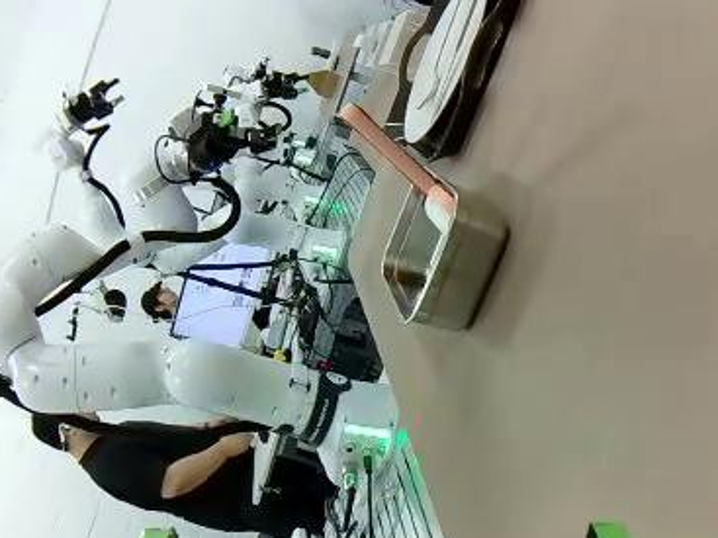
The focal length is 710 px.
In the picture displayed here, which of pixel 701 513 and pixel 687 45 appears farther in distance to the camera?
pixel 687 45

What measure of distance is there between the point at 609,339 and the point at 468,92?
1.592 feet

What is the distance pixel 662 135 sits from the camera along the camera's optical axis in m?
0.417

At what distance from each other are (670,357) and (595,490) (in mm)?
88

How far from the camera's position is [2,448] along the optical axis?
12.934 ft

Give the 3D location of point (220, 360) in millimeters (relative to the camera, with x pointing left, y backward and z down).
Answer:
(218, -1085, 141)

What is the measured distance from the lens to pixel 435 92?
0.967m

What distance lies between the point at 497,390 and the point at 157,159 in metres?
0.922

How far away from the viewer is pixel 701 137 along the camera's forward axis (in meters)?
0.378

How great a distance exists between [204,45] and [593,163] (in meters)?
4.675

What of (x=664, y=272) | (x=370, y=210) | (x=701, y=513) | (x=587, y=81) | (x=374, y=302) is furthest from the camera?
(x=370, y=210)

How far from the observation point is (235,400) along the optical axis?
108.6 centimetres

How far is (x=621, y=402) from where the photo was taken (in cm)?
37.6

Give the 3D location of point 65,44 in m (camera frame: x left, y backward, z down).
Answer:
(2.001, -4.409, -1.576)

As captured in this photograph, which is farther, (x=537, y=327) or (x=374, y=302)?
(x=374, y=302)

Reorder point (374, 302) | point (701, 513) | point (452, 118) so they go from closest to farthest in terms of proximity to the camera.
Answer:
1. point (701, 513)
2. point (452, 118)
3. point (374, 302)

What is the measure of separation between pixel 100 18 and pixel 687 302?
4.873 m

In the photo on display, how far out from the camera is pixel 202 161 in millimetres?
1252

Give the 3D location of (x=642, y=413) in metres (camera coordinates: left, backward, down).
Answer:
(-0.153, -0.353, 0.076)

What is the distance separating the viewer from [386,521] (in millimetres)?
1085

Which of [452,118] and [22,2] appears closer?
[452,118]

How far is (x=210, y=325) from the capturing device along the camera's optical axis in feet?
11.065

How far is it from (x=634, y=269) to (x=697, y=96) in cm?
11.5
